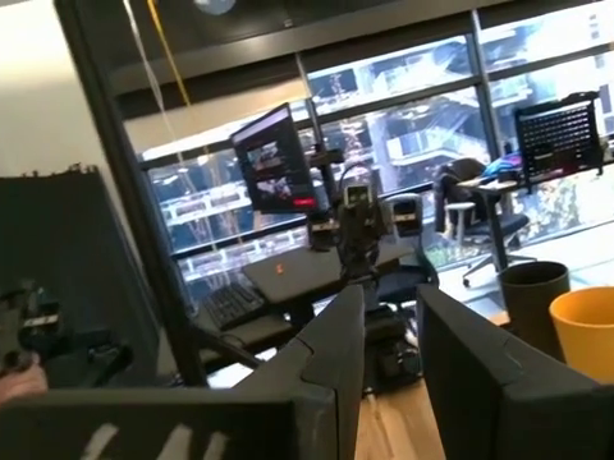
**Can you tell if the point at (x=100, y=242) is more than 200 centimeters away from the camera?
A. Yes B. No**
A. Yes

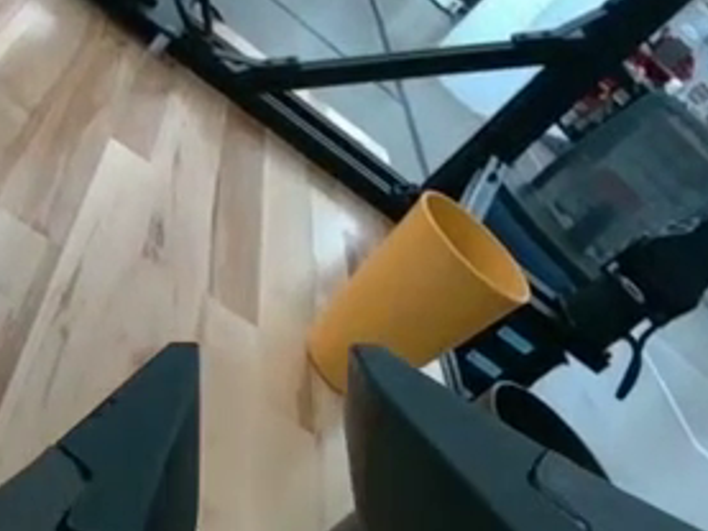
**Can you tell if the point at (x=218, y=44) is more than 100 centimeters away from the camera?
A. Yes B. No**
B. No

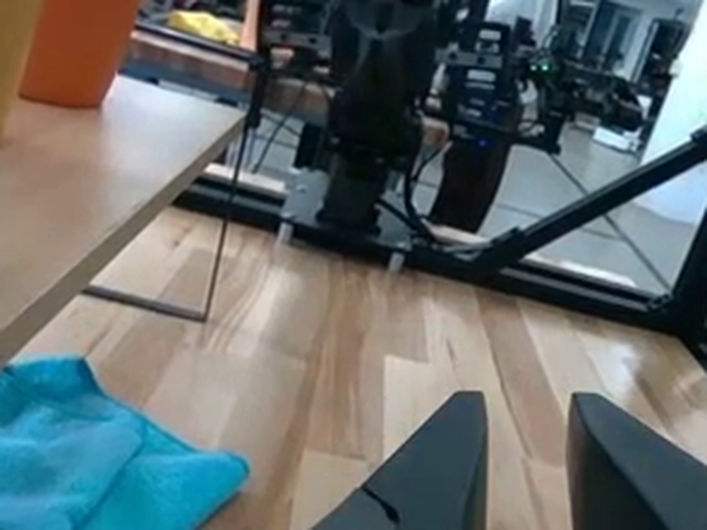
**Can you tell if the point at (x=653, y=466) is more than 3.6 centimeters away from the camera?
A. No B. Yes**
B. Yes

